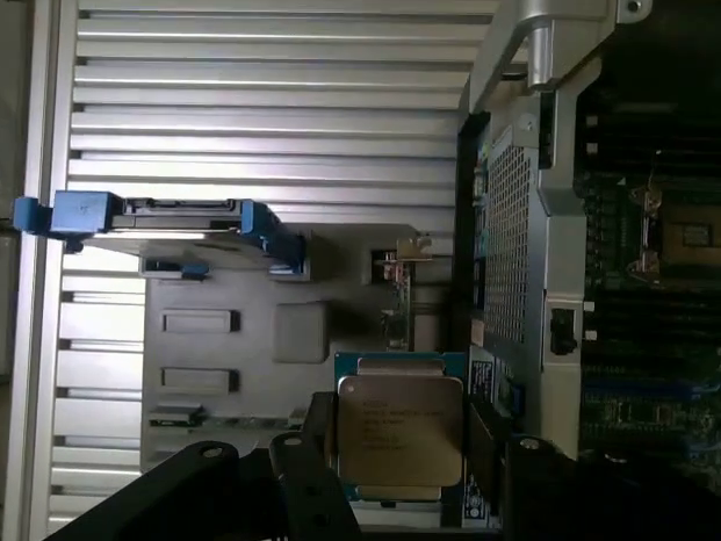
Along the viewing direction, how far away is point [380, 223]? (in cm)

Point [380, 223] sits about 36.9 cm away.

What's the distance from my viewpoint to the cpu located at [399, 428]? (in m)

The cpu located at [399, 428] sits about 0.140 m away.

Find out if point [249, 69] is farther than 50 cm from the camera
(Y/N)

N

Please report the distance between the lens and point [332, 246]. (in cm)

The depth is 36.6 cm.

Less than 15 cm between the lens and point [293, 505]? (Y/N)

Y

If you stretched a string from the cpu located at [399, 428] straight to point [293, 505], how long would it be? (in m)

0.068 m or so.

